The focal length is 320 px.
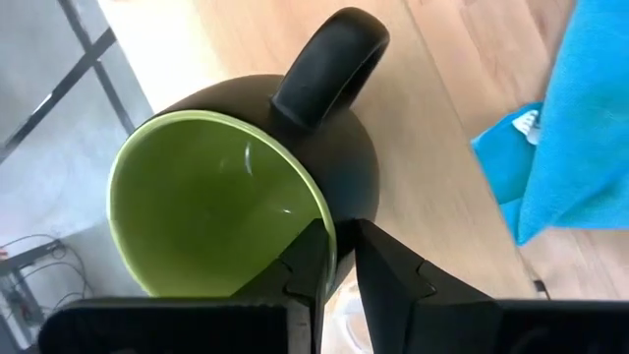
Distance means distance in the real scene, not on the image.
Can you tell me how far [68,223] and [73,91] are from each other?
867mm

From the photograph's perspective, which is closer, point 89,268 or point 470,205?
point 470,205

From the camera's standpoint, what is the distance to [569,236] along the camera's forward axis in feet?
0.95

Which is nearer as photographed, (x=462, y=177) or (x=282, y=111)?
(x=282, y=111)

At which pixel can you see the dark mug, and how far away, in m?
[246, 192], 0.148 m

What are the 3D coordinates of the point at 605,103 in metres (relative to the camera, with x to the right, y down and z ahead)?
(0.225, -0.059, 0.245)

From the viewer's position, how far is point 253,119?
0.09 meters

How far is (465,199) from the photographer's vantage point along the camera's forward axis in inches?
7.00

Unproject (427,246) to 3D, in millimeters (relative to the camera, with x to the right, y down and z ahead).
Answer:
(67, 41, 194)

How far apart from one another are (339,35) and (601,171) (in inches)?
10.97

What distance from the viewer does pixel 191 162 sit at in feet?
0.42

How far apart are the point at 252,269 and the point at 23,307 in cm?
278.8

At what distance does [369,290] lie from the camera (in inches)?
3.44

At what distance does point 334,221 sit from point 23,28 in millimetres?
2456

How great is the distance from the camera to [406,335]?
6.3 centimetres

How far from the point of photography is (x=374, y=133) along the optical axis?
0.19 m

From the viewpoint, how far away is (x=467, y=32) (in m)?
0.29

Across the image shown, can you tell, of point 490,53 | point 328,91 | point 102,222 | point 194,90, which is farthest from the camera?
point 102,222
